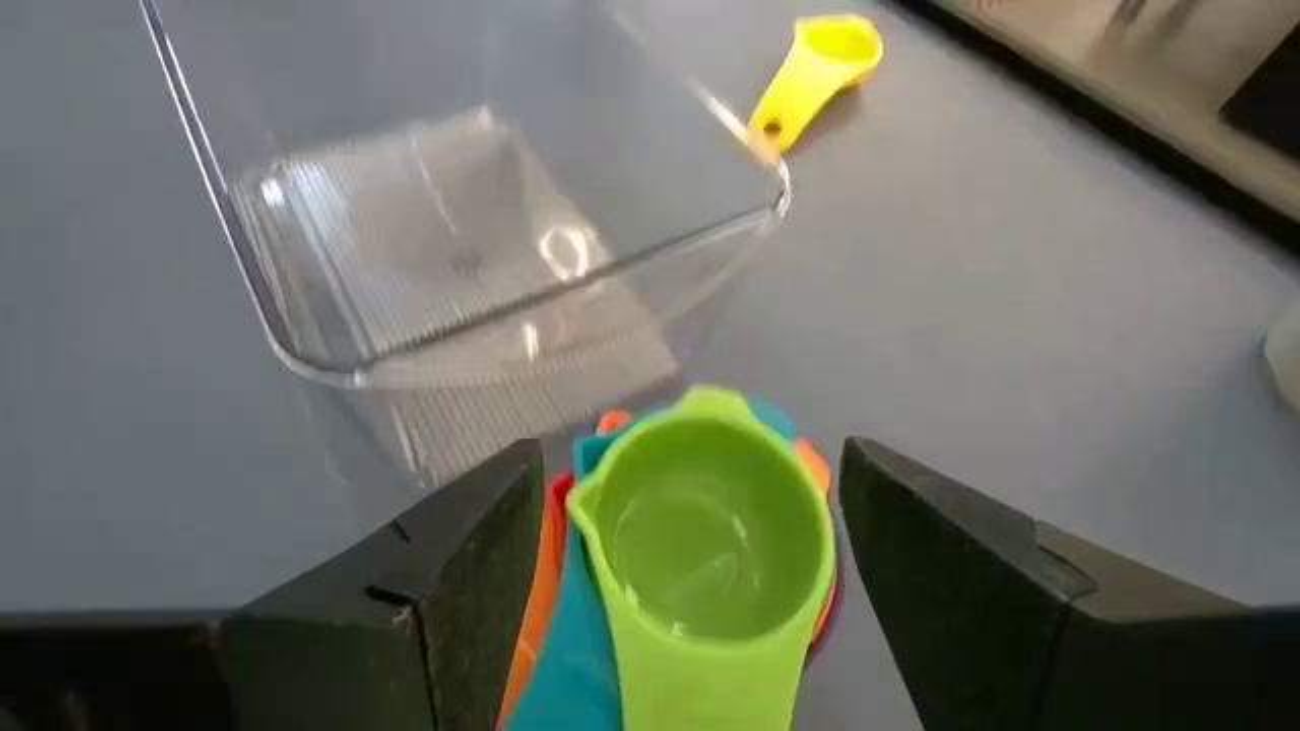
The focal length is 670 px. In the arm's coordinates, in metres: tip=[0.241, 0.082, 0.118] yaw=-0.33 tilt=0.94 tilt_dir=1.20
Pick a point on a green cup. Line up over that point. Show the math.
Green cup: at (701, 539)
Where the gripper would land: (671, 609)
Offset right in the image ≈ 0.009 m
Offset up in the image ≈ 0.021 m
Image right, in the arm's axes = (cos(yaw), sin(yaw)) = (cos(-0.33), sin(-0.33)) = (0.946, -0.324)
Image up, in the arm's axes = (-sin(yaw), cos(yaw)) = (0.324, 0.946)
Move = offset right × image right + offset up × image up = 0.009 × (0.946, -0.324) + 0.021 × (0.324, 0.946) = (0.015, 0.017) m
Goal = tip + move = (0.241, 0.082) + (0.015, 0.017) = (0.256, 0.099) m
Length of the move = √(0.015² + 0.017²) = 0.023 m
Lined up before the move (within 0.02 m)? 0.023 ≥ 0.02, so no
